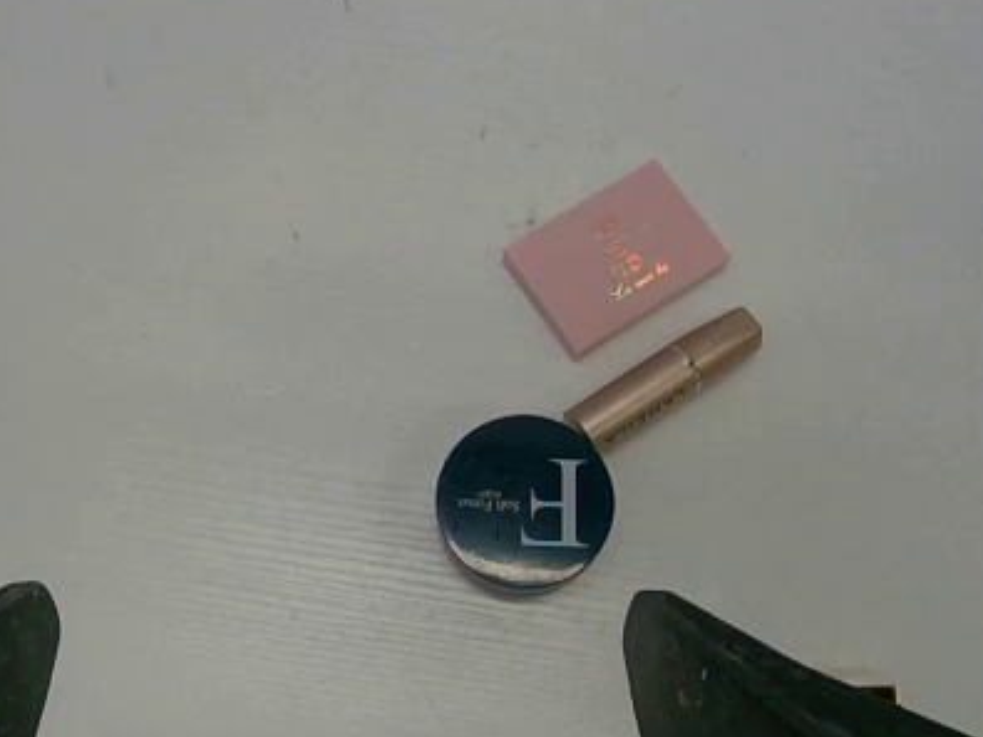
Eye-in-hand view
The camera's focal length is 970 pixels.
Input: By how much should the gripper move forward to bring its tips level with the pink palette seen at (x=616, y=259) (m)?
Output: About 0.231 m.
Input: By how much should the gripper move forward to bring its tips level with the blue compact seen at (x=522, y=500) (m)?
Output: About 0.135 m.
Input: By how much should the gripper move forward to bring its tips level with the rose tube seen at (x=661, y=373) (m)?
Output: About 0.181 m.
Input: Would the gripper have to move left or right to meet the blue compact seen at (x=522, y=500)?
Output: Right.
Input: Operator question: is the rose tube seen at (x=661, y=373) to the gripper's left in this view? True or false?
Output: False.
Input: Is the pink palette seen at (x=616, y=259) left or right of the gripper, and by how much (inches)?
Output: 3.9 in right.
